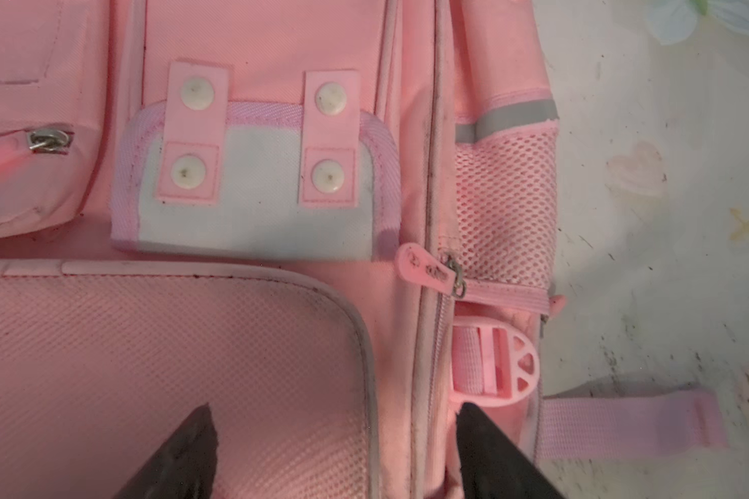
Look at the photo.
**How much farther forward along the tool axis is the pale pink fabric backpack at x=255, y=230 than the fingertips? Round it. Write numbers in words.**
five centimetres

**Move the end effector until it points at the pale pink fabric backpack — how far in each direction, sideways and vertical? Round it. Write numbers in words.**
three centimetres to the left / three centimetres up

